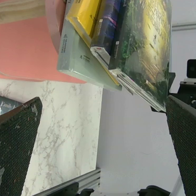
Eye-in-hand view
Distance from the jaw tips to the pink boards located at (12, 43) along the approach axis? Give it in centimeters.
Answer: 19.5 centimeters forward.
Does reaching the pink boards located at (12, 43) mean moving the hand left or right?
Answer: From what I can see, left.
